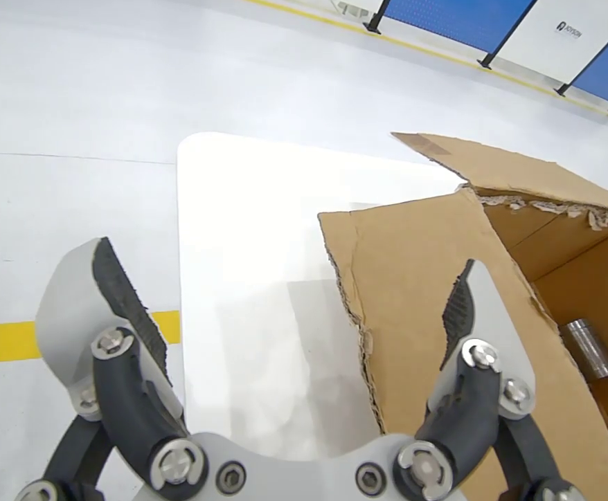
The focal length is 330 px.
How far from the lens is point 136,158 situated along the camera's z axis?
1.19 m

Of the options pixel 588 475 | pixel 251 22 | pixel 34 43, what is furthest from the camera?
pixel 251 22

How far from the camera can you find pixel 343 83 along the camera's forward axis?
6.897ft

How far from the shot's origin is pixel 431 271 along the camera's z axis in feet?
0.70

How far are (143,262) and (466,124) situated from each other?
99.01 inches

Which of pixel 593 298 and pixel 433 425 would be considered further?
pixel 593 298

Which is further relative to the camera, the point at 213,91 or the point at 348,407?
the point at 213,91

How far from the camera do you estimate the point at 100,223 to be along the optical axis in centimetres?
100.7

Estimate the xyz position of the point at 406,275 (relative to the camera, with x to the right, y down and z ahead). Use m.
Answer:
(0.065, 0.016, 0.211)

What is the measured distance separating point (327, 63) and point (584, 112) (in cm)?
400.1

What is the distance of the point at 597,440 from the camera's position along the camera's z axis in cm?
16.3

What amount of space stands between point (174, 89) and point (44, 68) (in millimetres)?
514

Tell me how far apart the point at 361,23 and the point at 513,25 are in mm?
1636

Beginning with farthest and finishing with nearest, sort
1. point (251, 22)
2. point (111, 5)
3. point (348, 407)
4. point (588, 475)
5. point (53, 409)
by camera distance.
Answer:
point (251, 22), point (111, 5), point (53, 409), point (348, 407), point (588, 475)

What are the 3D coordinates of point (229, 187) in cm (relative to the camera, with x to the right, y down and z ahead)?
(-8.4, -7.1, 37.5)

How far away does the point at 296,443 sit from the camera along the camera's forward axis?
255 millimetres

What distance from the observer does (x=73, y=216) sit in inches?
38.97

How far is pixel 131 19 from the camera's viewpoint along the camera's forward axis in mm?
1651

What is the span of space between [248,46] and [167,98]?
2.571 feet

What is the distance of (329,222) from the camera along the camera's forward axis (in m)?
0.23

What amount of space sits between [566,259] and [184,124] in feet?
4.53

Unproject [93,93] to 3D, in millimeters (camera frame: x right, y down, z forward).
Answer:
(-852, -635, 1287)

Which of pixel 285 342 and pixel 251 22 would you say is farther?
pixel 251 22
